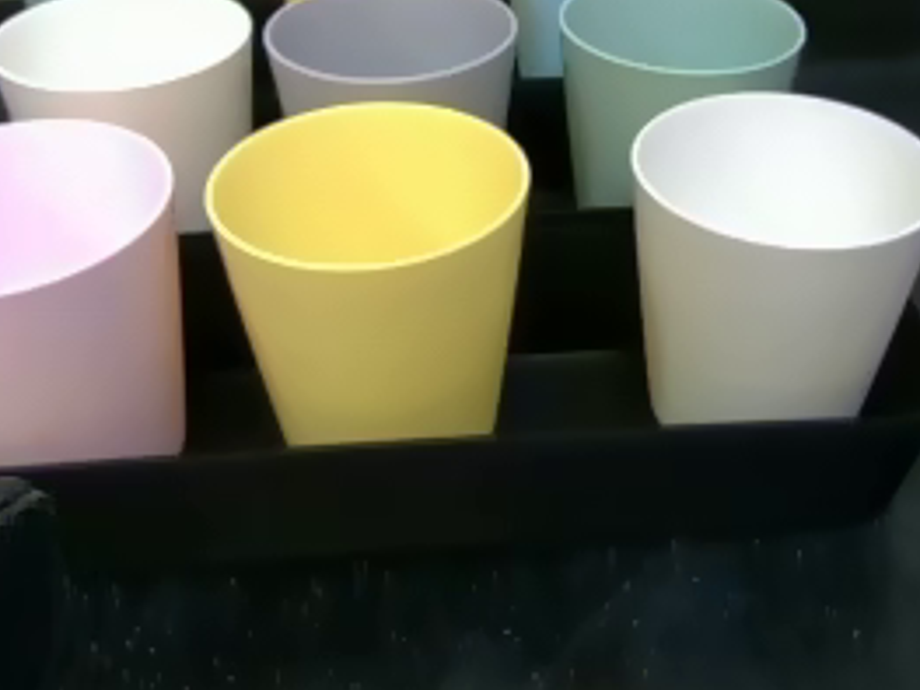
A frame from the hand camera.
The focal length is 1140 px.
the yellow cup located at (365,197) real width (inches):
2.5
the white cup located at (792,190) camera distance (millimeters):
295
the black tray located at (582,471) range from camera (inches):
10.9
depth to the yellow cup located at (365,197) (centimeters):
29.9
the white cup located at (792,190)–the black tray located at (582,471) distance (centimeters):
9.0
